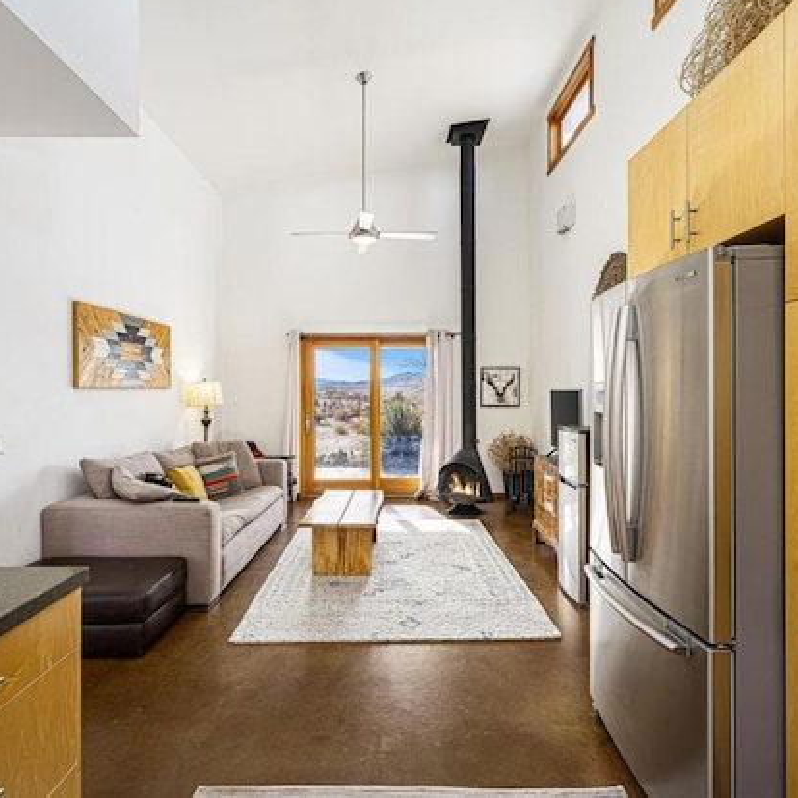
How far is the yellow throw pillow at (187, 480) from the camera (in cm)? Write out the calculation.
Endpoints: (178, 466), (201, 501)
Real size ≈ 32.0 cm
Size in the image = sqrt((201 - 178)^2 + (501 - 466)^2) = 42 px
Focal length ≈ 600 px
Distance = focal length * real size / size in the image = 600 * 32.0 / 42 = 457.1 cm
